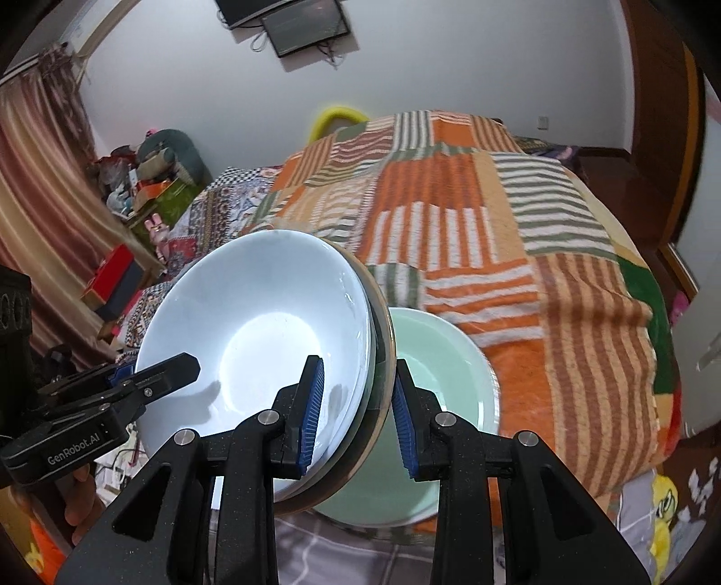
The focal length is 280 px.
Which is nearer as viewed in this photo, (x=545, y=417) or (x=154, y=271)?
(x=545, y=417)

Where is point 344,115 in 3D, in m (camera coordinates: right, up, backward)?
(-0.045, 1.014, -1.297)

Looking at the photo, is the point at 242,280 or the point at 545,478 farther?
the point at 242,280

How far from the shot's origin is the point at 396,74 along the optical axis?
1.108 meters

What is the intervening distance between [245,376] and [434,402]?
12.0 cm

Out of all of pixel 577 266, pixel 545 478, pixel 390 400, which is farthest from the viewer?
pixel 577 266

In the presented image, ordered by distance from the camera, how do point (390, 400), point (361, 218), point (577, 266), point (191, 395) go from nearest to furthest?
1. point (390, 400)
2. point (191, 395)
3. point (577, 266)
4. point (361, 218)

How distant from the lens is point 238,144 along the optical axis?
1.431m

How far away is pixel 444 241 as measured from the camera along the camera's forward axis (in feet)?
1.028

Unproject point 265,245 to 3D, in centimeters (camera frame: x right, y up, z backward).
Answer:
(-4.9, 3.1, -15.0)

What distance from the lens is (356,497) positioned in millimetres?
174

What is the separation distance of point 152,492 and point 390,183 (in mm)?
463

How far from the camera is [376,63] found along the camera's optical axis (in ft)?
3.484

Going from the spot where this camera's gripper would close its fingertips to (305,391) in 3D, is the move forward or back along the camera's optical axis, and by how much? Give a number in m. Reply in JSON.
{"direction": "back", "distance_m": 0.038}

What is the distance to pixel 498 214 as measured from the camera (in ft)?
1.011

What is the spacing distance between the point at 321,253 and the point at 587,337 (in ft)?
0.817

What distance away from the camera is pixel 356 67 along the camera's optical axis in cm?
108.8

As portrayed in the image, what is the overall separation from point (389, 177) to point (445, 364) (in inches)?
13.30

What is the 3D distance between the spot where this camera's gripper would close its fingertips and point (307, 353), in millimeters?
35

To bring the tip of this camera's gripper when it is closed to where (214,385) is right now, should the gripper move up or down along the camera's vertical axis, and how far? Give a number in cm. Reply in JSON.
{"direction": "down", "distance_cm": 2.0}

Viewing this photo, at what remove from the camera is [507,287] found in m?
0.240

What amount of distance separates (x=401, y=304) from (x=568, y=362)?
175 mm

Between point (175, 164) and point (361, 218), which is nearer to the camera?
point (361, 218)

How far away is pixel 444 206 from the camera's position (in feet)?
1.141

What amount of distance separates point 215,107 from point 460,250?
5.618ft

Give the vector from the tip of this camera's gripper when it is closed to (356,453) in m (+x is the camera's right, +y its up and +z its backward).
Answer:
(0.000, -0.021, 0.037)

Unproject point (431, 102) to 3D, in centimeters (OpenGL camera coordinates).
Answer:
(43.5, 108.8, -121.8)
